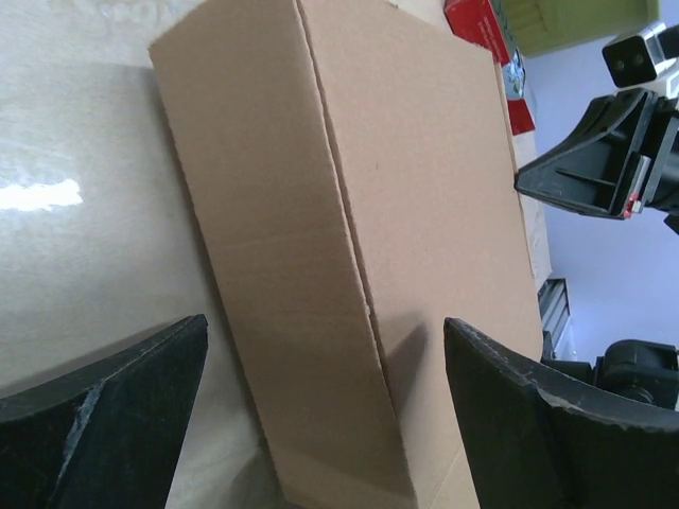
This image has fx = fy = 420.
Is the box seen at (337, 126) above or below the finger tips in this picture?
above
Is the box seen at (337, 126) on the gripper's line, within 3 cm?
no
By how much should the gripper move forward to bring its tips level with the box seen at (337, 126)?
2.6 cm
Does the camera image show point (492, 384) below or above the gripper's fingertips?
below
